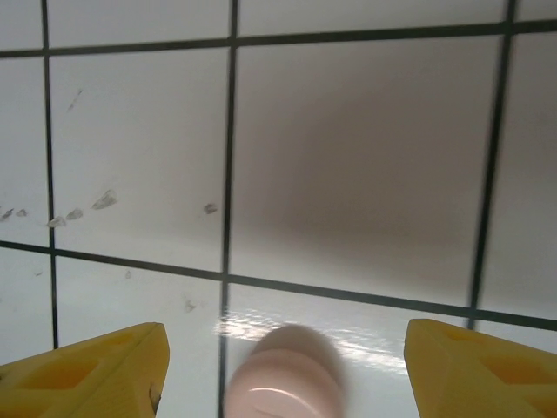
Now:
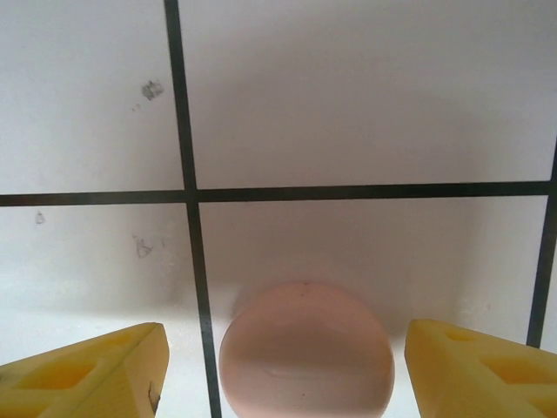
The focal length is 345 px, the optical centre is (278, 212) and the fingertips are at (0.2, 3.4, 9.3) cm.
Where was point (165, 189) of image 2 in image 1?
[209, 270]
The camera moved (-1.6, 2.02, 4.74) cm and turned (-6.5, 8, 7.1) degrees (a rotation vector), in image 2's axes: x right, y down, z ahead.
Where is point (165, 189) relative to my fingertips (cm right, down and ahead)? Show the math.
Same point in image 1: (209, 270)
Lens distortion: small
With the camera's turn undone = (209, 270) rotated by (6.5, -8, -7.1) degrees = (164, 243)
Parallax in y = 243 - 189 = 54 px
Pixels from centre = 243 - 212 = 31 px
Depth = (focal length * move down - pixels from centre * move ahead) / parallax = (345 * 2.02 - 31 * 4.74) / 54 = (696.9 - 146.94) / 54 = 549.96 / 54 = 10.2 cm
Right of the camera = (x - centre x) * depth / focal length = (165 - 278) * 10.2 / 345 = -3.3 cm
Down from the camera = (y - centre y) * depth / focal length = (189 - 212) * 10.2 / 345 = -0.7 cm
From the fingertips = (right, down, depth) - fingertips = (-3.3, -0.7, 10.2) - (0.2, 3.4, 9.3) = (-3.5, -4.1, 0.9) cm
Would closing now pinch that exact spot? no
